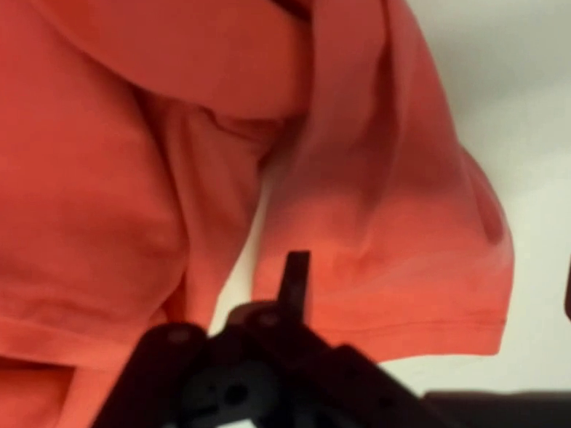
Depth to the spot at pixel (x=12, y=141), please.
Roughly 0.143 m from the viewpoint.
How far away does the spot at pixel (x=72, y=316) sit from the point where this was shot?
It's 0.158 m away.
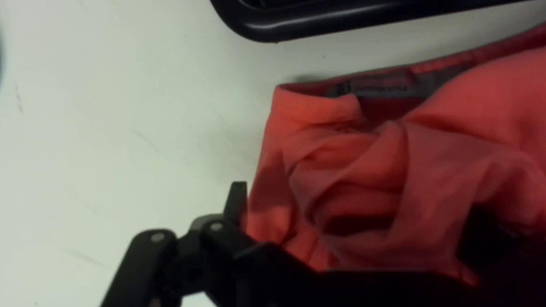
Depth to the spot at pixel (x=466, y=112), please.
Roughly 0.136 m from the viewpoint.
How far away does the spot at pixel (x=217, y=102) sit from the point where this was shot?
It's 0.202 m away.
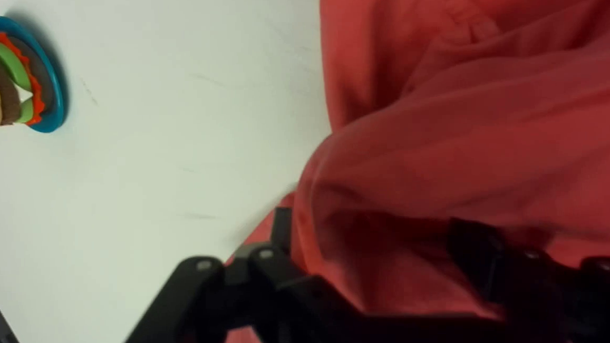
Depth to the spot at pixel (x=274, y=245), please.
Roughly 0.127 m from the viewpoint.
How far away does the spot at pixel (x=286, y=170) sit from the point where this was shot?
It's 0.244 m away.
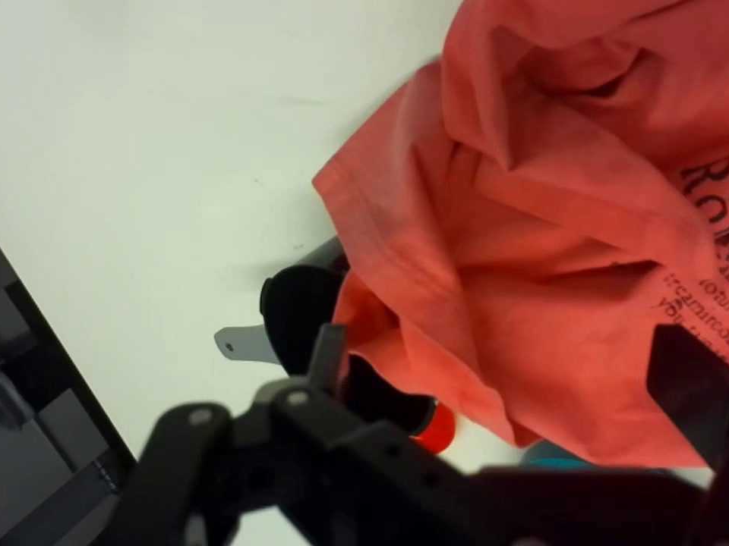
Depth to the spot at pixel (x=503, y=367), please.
Roughly 0.247 m from the viewpoint.
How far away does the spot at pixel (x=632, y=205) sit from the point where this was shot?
It's 0.203 m away.
